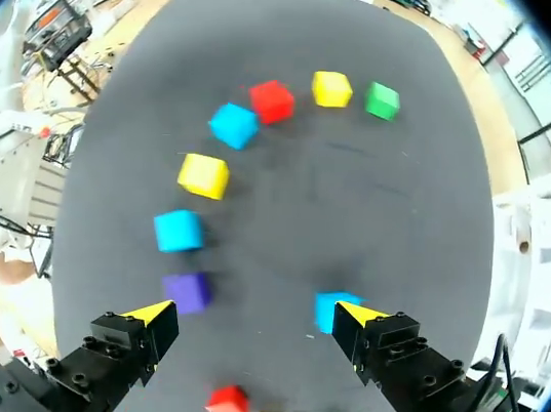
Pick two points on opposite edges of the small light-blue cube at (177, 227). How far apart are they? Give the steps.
Physical size ≈ 3.3 cm
Edges: (175, 211), (181, 250)
Size in the image = √((181 - 175)² + (250 - 211)²) = 39 px
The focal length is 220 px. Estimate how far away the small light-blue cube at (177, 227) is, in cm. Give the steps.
Distance from the camera = focal length × physical size / size in the image = 220 × 3.3 / 39 = 18.6 cm
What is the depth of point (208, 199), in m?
0.203
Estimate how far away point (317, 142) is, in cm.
20.8
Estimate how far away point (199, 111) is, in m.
0.214
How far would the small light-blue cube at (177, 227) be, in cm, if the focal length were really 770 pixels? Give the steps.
Distance from the camera = focal length × physical size / size in the image = 770 × 3.3 / 39 = 65.2 cm
